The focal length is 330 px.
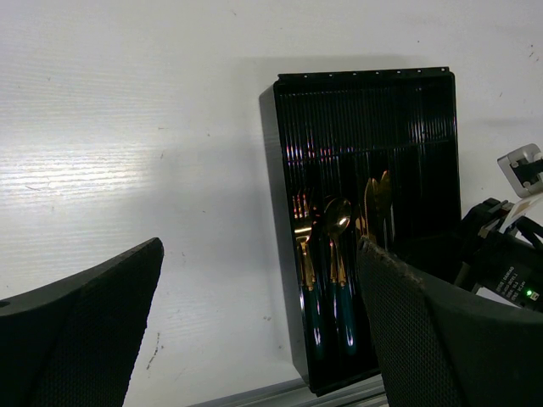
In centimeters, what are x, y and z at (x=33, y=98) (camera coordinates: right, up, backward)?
(-20.9, 9.5, -28.9)

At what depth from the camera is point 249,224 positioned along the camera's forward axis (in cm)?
36.3

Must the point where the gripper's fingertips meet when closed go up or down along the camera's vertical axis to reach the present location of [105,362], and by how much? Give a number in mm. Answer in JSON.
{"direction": "down", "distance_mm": 29}

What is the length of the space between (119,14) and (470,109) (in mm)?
435

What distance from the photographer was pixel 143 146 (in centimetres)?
32.2

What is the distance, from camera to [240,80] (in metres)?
0.345

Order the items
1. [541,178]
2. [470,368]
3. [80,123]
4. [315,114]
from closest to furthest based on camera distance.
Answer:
1. [470,368]
2. [541,178]
3. [80,123]
4. [315,114]

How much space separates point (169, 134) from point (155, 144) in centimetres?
1.7

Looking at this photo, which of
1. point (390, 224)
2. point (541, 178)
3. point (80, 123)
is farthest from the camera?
point (390, 224)

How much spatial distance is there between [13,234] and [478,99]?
56.0 cm

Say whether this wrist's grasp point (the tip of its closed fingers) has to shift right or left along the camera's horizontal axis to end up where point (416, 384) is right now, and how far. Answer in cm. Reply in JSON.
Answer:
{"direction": "right", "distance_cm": 4.4}

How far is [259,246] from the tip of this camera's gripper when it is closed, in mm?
221

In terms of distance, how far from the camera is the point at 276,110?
0.311 metres

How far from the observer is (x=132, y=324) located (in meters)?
0.116

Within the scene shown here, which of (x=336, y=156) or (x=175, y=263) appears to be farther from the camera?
(x=336, y=156)

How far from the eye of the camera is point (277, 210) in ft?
1.178

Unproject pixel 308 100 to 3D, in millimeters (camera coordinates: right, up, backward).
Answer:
(40, 115, -360)

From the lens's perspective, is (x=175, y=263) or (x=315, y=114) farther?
(x=315, y=114)

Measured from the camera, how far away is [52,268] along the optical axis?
0.306 m

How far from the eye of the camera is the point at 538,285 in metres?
0.278

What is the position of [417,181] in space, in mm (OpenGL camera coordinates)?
(171, 29, -387)

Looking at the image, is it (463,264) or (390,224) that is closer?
(463,264)

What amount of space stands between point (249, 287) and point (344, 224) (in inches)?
5.02

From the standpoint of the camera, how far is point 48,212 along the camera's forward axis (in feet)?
0.988

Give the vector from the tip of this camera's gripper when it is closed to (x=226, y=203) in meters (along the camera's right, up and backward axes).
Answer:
(-0.042, 0.020, -0.203)

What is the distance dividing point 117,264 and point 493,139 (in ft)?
1.705

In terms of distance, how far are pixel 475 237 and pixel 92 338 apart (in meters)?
0.328
